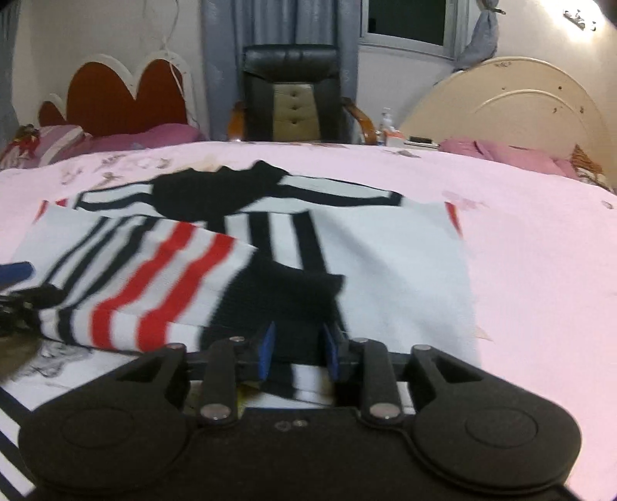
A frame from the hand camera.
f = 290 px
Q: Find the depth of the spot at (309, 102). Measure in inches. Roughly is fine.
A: 46 inches
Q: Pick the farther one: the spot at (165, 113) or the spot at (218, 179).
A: The spot at (165, 113)
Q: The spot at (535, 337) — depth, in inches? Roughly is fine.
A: 6 inches
